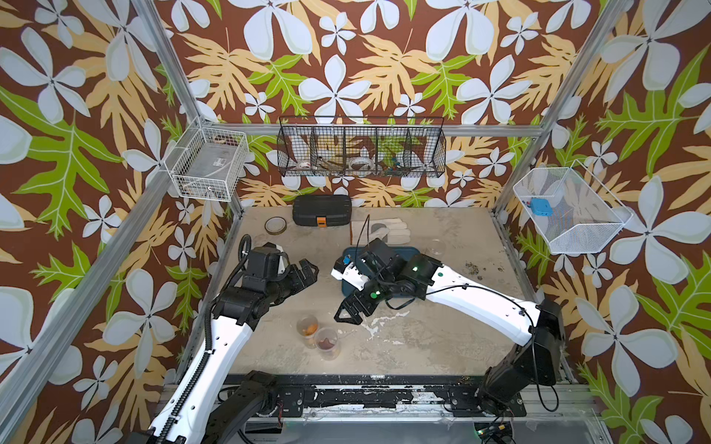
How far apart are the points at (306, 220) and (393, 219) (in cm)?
37.8
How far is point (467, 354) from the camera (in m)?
0.847
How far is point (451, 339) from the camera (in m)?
0.875
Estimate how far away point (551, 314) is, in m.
0.438
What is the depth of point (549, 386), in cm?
45.4
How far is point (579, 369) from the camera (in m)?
0.820
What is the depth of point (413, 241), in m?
1.118
